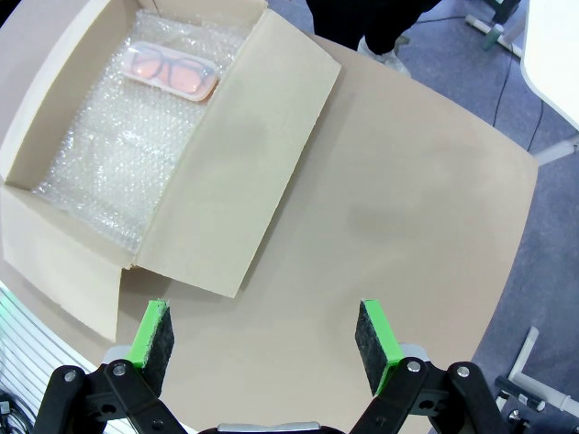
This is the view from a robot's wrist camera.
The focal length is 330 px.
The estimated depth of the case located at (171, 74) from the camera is 41.9 cm.
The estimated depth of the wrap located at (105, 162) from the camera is 42.7 cm.
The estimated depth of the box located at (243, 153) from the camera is 36.3 cm.
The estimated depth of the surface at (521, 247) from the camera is 123.1 cm.
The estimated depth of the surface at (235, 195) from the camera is 36.5 cm.
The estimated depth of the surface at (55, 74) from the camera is 35.5 cm.
